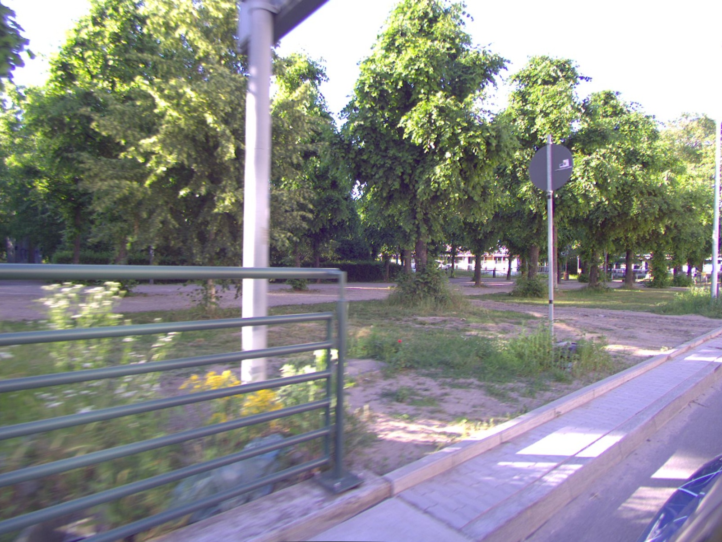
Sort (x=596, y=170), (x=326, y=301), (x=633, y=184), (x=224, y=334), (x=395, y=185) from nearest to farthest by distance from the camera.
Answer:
(x=224, y=334) → (x=395, y=185) → (x=326, y=301) → (x=596, y=170) → (x=633, y=184)

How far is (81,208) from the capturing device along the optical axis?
773 inches

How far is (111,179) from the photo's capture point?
7474mm

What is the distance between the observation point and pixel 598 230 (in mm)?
23881

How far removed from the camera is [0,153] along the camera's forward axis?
39190 mm

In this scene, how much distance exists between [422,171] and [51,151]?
38.3 ft

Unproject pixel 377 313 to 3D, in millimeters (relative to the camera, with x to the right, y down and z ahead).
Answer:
(387, 1030, 11351)

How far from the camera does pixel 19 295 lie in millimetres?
12945

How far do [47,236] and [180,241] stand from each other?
22997 mm

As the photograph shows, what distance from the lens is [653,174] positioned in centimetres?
2326

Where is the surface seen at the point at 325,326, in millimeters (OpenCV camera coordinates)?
(-684, 1015, 8536)

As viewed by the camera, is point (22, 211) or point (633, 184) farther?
point (22, 211)

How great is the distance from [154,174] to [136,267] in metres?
7.16

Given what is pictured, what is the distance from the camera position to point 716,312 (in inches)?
516

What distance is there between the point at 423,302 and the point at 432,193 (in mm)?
3513

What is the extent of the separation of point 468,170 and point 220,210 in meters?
7.71

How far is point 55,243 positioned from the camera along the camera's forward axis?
2591 cm

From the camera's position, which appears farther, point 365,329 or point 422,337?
point 365,329

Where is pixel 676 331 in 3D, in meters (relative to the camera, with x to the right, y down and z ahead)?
(6.44, 1.19, 9.63)

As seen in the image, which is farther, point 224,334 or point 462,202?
point 462,202

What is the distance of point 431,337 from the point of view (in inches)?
304

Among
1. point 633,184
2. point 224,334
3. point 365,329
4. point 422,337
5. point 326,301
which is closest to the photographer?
point 224,334

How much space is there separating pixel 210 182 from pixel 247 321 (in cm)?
292
